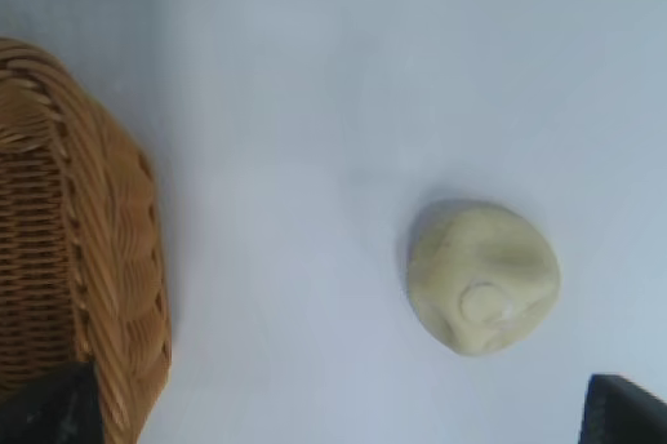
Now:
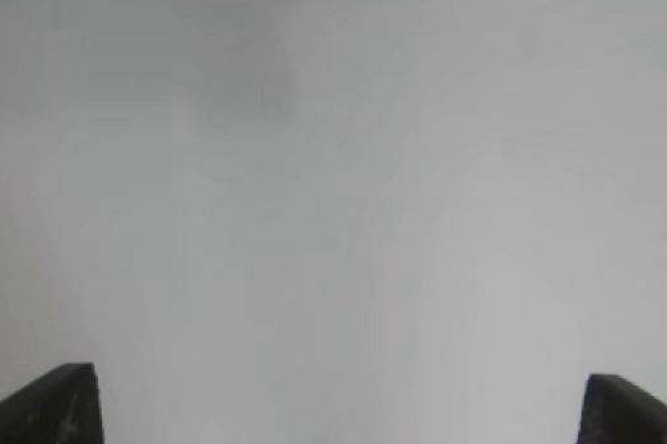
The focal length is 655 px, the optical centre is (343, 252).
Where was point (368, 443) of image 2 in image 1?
[548, 343]
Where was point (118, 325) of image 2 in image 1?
[312, 208]
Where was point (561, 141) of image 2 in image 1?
out of view
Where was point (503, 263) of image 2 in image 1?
out of view
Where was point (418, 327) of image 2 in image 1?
[605, 219]
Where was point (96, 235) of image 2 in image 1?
[298, 123]
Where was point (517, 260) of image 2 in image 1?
out of view
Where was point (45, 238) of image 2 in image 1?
[257, 126]
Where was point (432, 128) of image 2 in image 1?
[624, 6]
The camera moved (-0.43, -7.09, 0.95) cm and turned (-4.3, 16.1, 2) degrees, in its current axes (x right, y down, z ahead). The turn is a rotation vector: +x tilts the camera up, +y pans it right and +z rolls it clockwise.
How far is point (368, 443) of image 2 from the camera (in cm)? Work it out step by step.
In image 1: (548, 343)
Lens distortion: small
With the camera's turn undone = (548, 343) rotated by (4.3, -16.1, -2) degrees = (359, 286)
Parallax in y = 286 − 443 = -157 px
Pixels from centre = 286 − 252 = 34 px
Depth = (focal length × move down − pixels from centre × move ahead) / parallax = (655 × (-7.09) − 34 × 0.95) / (-157) = (-4643.95 − 32.3) / (-157) = -4676.25 / (-157) = 29.8 cm
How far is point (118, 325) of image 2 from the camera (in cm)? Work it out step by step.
In image 1: (312, 208)
Lens distortion: small
With the camera's turn undone = (312, 208) rotated by (4.3, -16.1, -2) degrees = (116, 159)
Parallax in y = 159 − 325 = -166 px
Pixels from centre = 159 − 252 = -93 px
Depth = (focal length × move down − pixels from centre × move ahead) / parallax = (655 × (-7.09) − (-93) × 0.95) / (-166) = (-4643.95 − (-88.35)) / (-166) = -4555.6 / (-166) = 27.4 cm
